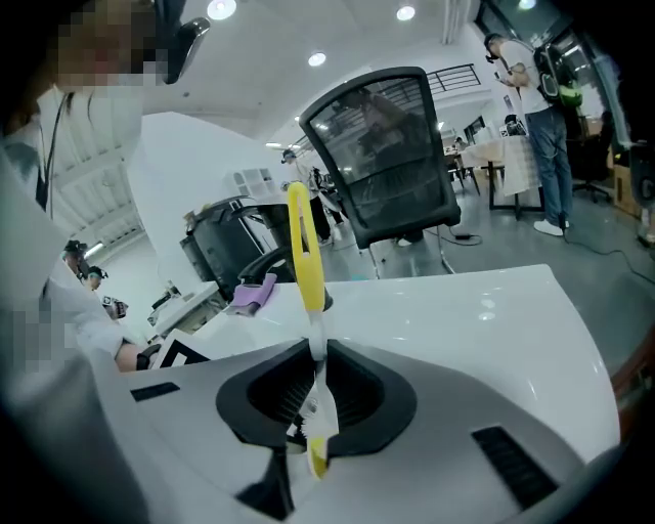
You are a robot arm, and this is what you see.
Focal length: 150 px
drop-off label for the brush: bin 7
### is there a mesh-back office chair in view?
Yes, there is.

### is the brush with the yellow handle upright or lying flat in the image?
It looks upright, with the yellow handle end at the top.

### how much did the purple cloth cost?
The photo can't tell me what the cloth cost.

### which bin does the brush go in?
Bin 7

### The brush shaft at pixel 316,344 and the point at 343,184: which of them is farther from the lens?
I'd go with the point at 343,184.

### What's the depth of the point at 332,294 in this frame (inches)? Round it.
Depth: 11 inches.

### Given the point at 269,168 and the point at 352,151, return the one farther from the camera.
The point at 269,168 is farther.

